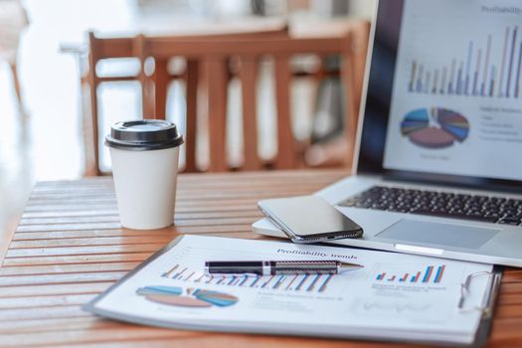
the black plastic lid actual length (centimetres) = 7.7
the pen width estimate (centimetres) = 1.1
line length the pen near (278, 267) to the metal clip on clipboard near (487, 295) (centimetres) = 18.4
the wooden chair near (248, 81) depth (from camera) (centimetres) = 194.9
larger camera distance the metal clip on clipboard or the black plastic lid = black plastic lid
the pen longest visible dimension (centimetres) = 14.0
